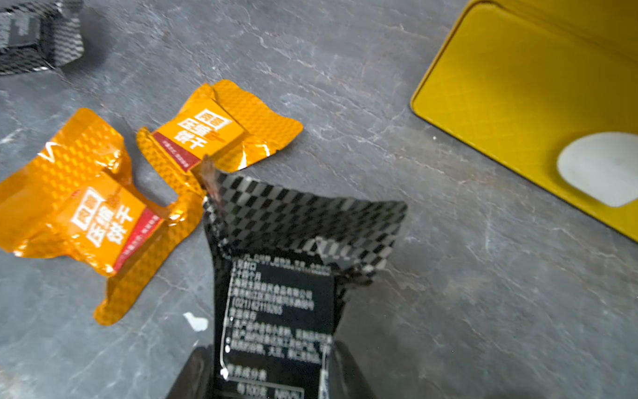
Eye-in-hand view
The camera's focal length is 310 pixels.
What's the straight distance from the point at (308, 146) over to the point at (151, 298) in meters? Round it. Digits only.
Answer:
0.12
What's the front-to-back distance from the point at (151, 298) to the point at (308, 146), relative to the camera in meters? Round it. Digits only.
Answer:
0.06
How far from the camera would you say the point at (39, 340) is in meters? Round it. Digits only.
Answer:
0.12
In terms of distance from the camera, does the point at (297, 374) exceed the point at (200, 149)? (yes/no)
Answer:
no
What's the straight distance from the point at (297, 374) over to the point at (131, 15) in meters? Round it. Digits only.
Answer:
0.25
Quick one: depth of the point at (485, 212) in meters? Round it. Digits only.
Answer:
0.20
